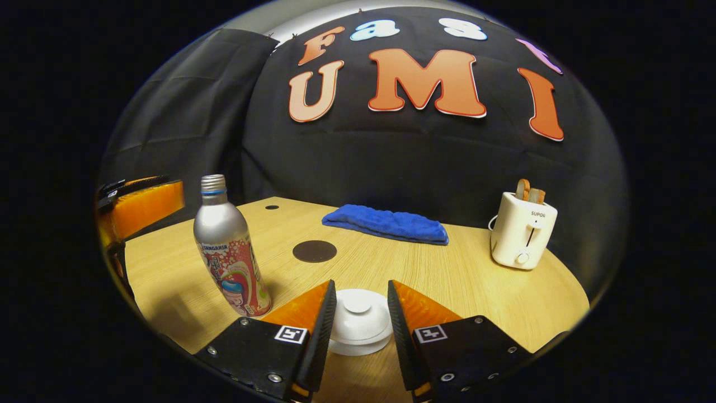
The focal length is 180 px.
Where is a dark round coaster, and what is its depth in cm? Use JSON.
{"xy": [315, 252], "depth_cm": 35.6}
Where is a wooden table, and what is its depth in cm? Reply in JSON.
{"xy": [476, 286], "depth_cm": 23.6}
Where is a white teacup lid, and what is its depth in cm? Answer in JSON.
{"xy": [358, 322], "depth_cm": 12.4}
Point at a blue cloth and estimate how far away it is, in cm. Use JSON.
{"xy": [385, 224], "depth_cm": 46.7}
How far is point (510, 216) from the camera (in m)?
0.267
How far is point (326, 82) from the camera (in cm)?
54.0
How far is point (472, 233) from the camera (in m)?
0.465
